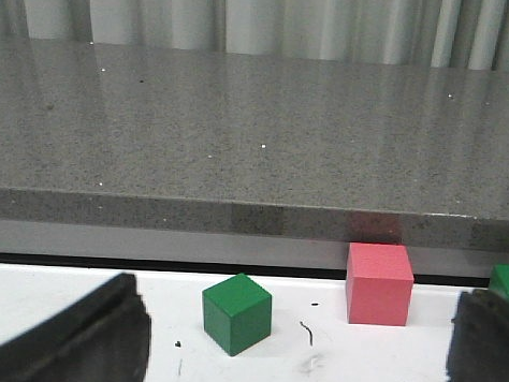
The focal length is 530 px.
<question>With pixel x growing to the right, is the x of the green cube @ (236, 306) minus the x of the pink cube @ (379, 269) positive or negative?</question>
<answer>negative</answer>
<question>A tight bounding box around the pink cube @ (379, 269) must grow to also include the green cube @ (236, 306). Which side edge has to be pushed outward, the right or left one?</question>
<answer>left</answer>
